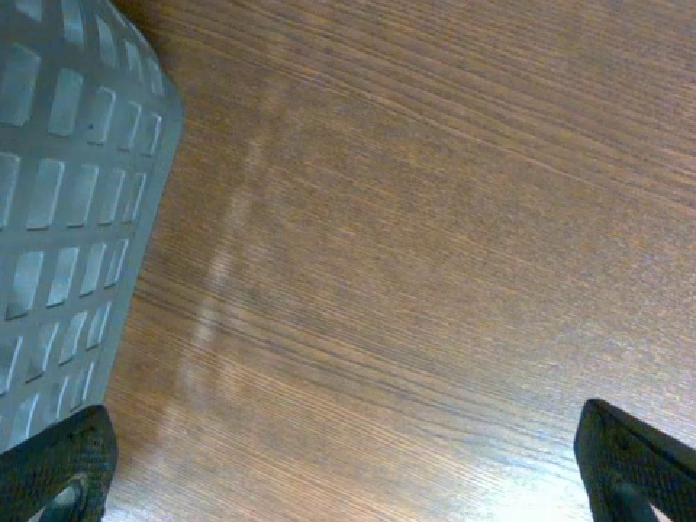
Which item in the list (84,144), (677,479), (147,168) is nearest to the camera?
(677,479)

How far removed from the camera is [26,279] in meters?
0.183

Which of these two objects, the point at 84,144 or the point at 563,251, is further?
the point at 563,251

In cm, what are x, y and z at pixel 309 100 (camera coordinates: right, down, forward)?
(-2.3, -9.6, 28.2)

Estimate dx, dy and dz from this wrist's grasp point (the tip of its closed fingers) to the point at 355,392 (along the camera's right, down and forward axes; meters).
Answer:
(0.006, 0.047, 0.195)

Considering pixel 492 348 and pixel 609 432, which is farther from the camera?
pixel 492 348

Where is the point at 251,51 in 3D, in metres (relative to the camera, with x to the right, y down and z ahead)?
(-0.058, -0.127, 0.285)

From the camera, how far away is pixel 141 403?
0.312 m

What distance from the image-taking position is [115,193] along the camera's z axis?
0.749 feet

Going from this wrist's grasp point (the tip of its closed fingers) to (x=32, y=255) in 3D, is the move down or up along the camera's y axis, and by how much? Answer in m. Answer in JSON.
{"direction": "up", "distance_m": 0.036}

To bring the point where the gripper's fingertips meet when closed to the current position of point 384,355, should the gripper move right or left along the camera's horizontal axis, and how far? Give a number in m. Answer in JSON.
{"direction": "right", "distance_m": 0.023}

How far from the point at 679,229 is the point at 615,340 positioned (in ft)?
0.228

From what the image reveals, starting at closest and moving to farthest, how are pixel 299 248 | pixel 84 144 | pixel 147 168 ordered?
pixel 84 144 → pixel 147 168 → pixel 299 248

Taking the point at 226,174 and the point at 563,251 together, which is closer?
the point at 563,251

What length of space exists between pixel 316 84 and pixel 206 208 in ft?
0.333

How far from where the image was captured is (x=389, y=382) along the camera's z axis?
0.286m

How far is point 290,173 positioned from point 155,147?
0.077m

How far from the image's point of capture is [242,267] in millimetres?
295

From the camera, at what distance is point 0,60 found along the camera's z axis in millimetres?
142

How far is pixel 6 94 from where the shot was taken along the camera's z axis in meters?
0.147

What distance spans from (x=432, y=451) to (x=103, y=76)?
26.2cm

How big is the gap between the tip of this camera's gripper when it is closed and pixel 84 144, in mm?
166

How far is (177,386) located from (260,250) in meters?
0.107

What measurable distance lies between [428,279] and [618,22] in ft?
0.571

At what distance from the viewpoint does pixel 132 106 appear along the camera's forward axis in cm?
21.9

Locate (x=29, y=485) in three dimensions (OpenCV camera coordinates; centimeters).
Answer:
(-4.8, 3.4, 7.1)

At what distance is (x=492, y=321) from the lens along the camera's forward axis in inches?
10.82
